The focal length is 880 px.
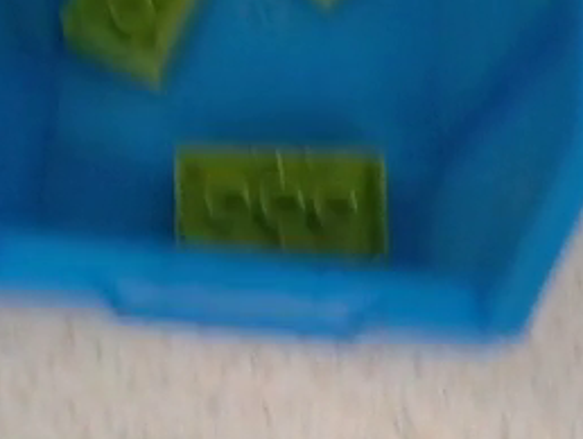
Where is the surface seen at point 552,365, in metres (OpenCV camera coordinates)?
(0.088, 0.049, 0.289)

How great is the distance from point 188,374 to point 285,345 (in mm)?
32

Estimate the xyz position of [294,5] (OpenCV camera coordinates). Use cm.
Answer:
(0.1, -7.1, 31.1)

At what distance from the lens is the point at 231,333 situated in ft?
0.917

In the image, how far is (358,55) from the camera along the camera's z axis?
30.9cm

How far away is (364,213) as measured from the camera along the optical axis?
271 millimetres

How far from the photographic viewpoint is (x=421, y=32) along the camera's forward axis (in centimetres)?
31.3

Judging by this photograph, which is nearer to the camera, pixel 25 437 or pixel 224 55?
pixel 25 437

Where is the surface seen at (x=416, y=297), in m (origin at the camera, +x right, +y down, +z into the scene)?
(0.033, 0.021, 0.231)

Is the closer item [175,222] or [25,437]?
[25,437]

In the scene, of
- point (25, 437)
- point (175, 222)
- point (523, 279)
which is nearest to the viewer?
point (523, 279)

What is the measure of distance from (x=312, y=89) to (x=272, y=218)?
0.188 feet

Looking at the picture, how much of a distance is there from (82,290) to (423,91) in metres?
0.141

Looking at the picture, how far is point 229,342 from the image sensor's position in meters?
0.278

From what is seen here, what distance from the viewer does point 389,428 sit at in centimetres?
27.6

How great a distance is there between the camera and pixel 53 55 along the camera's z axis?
28.0 centimetres

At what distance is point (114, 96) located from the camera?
294 mm

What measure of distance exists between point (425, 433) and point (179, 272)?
0.104 m

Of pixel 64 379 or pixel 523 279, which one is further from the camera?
pixel 64 379

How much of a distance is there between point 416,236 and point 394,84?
0.177 feet

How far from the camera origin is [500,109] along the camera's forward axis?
244 millimetres

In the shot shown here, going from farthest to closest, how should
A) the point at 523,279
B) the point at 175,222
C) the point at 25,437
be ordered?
the point at 175,222, the point at 25,437, the point at 523,279

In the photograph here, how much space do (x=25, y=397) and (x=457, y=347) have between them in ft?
0.454
